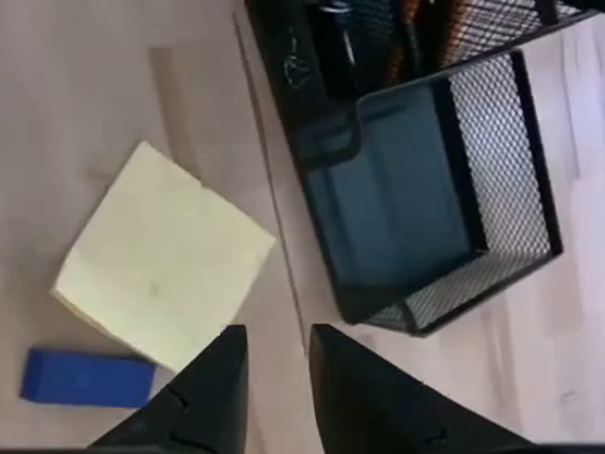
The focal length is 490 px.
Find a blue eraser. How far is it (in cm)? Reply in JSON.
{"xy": [75, 379], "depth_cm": 19.1}
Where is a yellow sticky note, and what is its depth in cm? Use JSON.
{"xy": [169, 252], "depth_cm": 20.9}
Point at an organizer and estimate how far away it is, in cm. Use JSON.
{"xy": [418, 156], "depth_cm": 26.4}
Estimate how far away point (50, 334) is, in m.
0.194
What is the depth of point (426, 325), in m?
0.211
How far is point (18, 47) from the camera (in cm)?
18.4
